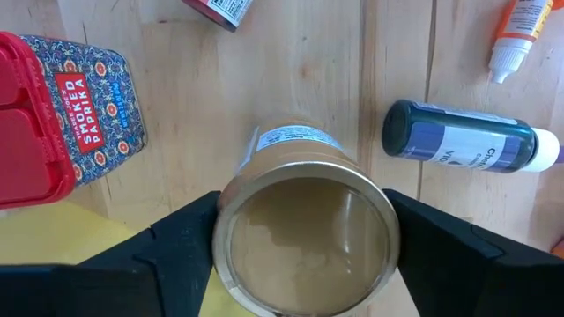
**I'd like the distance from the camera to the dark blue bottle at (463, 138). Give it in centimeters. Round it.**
16 cm

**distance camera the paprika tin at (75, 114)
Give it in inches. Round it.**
5 in

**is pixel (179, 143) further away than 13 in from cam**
no

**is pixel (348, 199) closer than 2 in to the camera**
no

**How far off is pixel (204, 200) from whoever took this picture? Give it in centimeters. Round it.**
10 cm

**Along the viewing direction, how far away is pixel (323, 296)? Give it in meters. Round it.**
0.09 m

